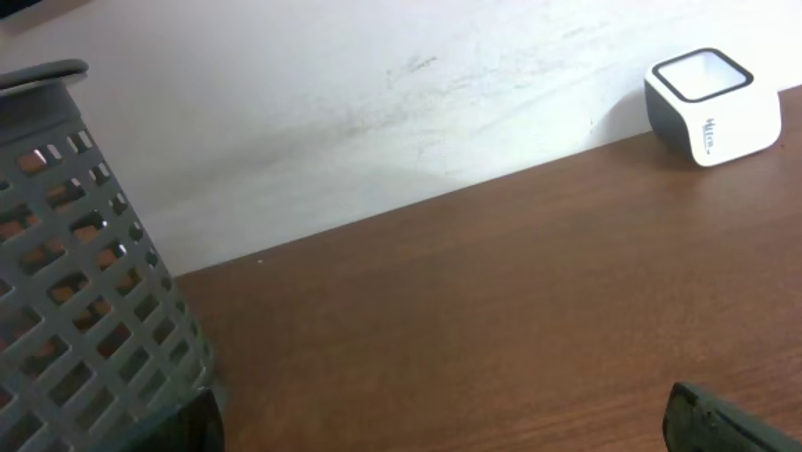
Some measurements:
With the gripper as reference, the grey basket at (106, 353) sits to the left.
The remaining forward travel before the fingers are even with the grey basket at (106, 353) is 16 centimetres.
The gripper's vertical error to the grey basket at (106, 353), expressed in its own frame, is 12 centimetres down.
